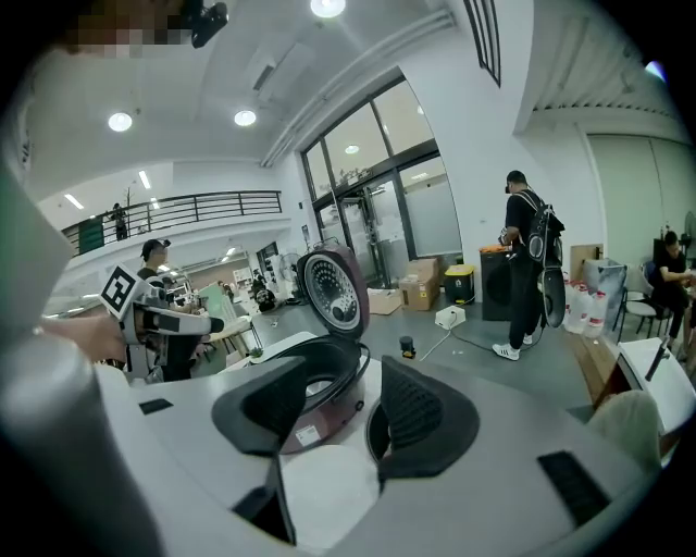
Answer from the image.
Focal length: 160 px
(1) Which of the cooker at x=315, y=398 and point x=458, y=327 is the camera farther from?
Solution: Point x=458, y=327 is the farther one.
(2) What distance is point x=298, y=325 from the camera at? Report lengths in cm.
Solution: Estimated at 286.9 centimetres.
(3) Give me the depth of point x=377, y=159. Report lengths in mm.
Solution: Depth: 2938 millimetres.
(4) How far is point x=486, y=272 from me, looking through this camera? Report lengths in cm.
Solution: Around 154.1 centimetres.
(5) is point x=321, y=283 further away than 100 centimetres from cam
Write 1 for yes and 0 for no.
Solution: 0
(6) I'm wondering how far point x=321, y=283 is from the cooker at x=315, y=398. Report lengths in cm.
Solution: The distance is about 30.2 centimetres.
